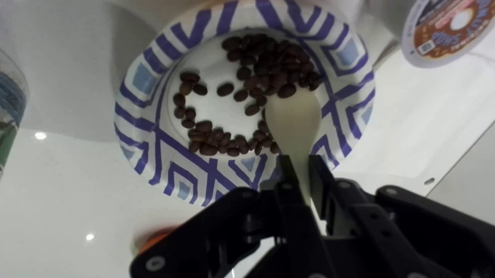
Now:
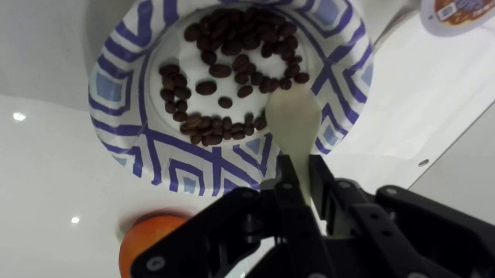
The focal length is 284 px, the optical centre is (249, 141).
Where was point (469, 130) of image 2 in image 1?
[472, 149]
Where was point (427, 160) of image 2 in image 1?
[433, 179]
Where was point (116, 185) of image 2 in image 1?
[131, 203]
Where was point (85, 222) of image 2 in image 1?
[100, 239]
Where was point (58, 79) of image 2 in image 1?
[84, 108]
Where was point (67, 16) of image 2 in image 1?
[95, 56]
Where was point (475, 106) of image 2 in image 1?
[475, 126]
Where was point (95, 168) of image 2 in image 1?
[113, 187]
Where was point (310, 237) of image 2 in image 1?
on the gripper
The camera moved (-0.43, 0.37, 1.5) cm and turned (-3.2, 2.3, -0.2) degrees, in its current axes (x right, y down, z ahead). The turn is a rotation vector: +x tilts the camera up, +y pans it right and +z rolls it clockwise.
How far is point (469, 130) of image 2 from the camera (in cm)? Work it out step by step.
Same point in image 1: (472, 149)
Lens distortion: small
Corrected for the turn = (472, 149) rotated by (3.2, -2.3, 0.2) degrees = (454, 134)
Disparity in x = 454 - 469 = -15 px
Pixels from centre = 454 - 249 = 205 px
Depth = (focal length · move right - pixels from centre · move ahead) / disparity = (284 · (-0.43) - 205 · 1.5) / (-15) = (-122.12 - 307.5) / (-15) = -429.62 / (-15) = 28.6 cm
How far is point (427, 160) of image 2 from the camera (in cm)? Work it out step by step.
Same point in image 1: (433, 179)
Lens distortion: small
Corrected for the turn = (433, 179) rotated by (3.2, -2.3, 0.2) degrees = (416, 163)
Disparity in x = 416 - 427 = -11 px
Pixels from centre = 416 - 249 = 167 px
Depth = (focal length · move right - pixels from centre · move ahead) / disparity = (284 · (-0.43) - 167 · 1.5) / (-11) = (-122.12 - 250.5) / (-11) = -372.62 / (-11) = 33.9 cm
